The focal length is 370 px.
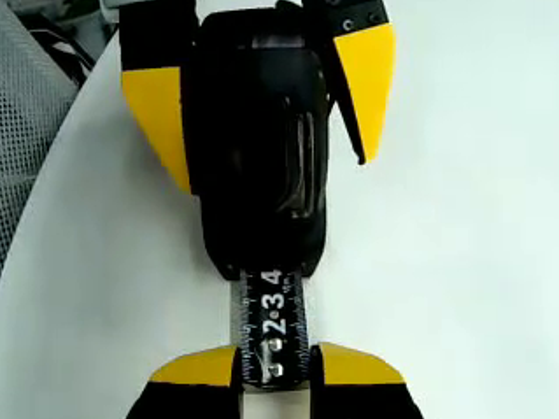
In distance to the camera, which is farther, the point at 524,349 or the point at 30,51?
the point at 30,51

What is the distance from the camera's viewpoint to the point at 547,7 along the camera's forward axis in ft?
1.078

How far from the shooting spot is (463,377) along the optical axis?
0.124 metres

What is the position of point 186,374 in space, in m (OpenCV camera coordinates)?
(-0.024, 0.043, 0.088)

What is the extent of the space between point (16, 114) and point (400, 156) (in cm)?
24.6

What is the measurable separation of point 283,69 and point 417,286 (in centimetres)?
10.4

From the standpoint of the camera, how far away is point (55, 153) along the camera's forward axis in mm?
198

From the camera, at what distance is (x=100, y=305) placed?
0.145 meters

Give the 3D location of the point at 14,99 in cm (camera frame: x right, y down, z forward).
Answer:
(-18.4, -7.0, 20.1)

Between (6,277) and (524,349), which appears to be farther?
(6,277)

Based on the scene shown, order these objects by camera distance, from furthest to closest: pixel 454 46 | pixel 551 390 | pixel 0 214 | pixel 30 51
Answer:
pixel 454 46, pixel 30 51, pixel 0 214, pixel 551 390

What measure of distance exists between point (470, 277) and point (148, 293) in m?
0.140

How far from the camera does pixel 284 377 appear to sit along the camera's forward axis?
4.56 inches

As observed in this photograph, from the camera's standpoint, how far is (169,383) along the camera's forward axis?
0.271ft

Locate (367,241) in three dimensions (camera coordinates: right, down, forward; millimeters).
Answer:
(39, 14, 161)

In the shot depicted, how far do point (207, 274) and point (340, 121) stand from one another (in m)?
0.114

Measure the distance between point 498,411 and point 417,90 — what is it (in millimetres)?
190

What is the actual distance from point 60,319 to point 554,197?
0.259 meters

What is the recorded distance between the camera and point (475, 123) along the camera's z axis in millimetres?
200

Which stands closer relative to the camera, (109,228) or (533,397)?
(533,397)

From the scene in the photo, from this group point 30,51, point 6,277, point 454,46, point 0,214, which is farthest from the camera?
point 454,46

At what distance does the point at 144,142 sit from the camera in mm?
202

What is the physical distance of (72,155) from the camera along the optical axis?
7.73 inches
